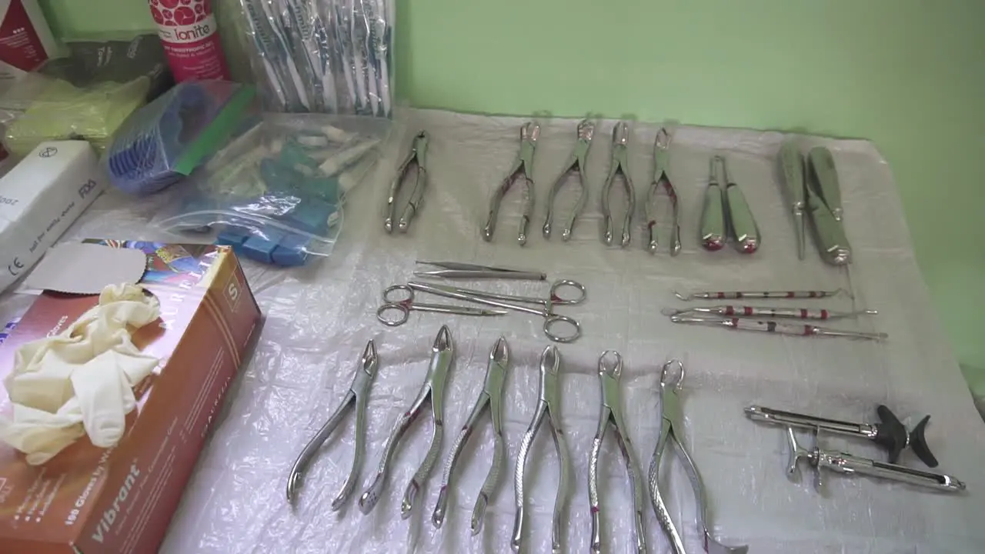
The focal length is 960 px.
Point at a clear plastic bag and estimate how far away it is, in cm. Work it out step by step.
Location: (278, 188)
Edge pixels: (165, 228), (389, 128)
Size in the image = √((389 - 165)² + (228 - 128)²) = 245 px
True size ≈ 24.0 cm
Depth = focal length · true size / size in the image = 960 · 24.0 / 245 = 94.0 cm
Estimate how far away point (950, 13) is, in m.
0.909
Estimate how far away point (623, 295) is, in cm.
88.7
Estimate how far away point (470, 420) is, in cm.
78.1
